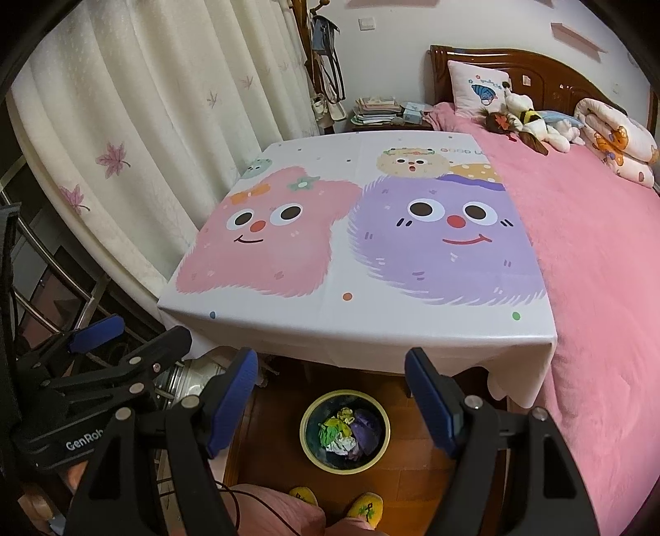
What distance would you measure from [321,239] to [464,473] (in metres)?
0.389

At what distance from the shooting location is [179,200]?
479 mm

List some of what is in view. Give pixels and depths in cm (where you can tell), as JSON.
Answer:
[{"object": "cable", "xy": [237, 507]}, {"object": "rail", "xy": [69, 281]}, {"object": "bin", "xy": [307, 447], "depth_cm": 57.1}]

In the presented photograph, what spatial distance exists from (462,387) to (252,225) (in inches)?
34.23

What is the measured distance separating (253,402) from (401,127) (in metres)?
1.485

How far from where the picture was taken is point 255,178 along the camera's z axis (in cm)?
62.0

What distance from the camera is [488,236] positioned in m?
0.345

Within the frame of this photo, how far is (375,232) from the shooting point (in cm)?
39.7

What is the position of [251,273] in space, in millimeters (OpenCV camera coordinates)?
(-131, -16, 402)

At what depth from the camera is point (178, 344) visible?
12.5 cm

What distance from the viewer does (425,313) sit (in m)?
0.296

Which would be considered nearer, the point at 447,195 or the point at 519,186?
the point at 447,195

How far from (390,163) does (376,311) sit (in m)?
0.385

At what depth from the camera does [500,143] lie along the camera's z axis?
787 millimetres

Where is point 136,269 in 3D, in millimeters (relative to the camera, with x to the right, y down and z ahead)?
(-359, -26, 365)

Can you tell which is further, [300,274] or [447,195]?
[447,195]

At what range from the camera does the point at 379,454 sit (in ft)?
1.715
